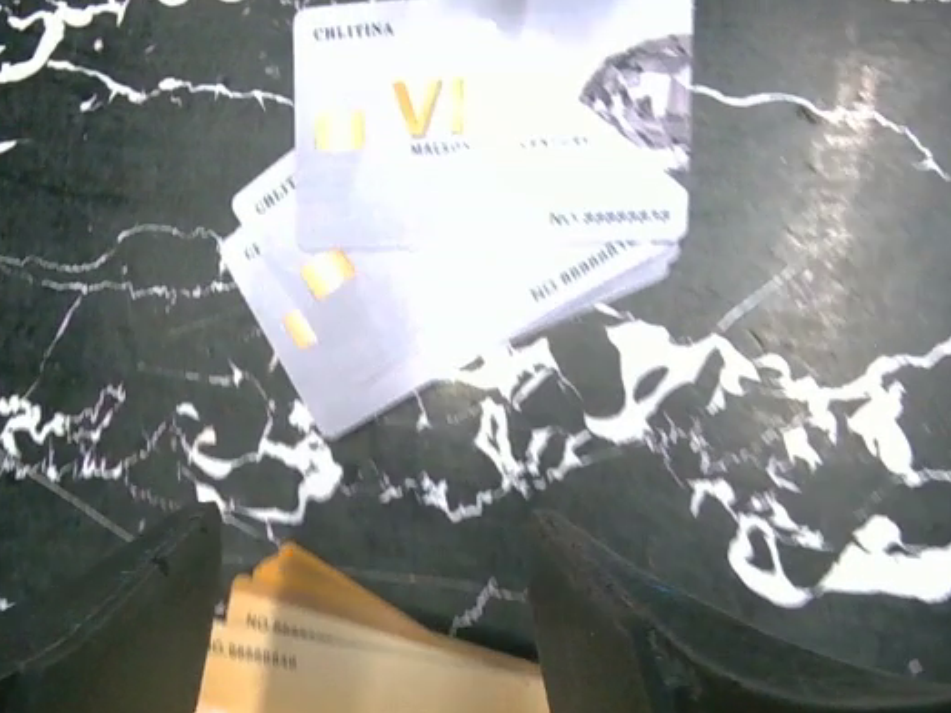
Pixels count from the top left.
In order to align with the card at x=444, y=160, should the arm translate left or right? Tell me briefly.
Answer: Relative to my fingers, the card at x=444, y=160 is on my right.
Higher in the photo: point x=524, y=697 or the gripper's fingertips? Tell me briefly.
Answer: In the photo, the gripper's fingertips appear higher than point x=524, y=697.
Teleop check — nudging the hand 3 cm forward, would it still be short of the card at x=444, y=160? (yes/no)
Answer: yes
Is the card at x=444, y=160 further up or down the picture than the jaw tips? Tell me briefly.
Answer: The card at x=444, y=160 is further up in the picture.
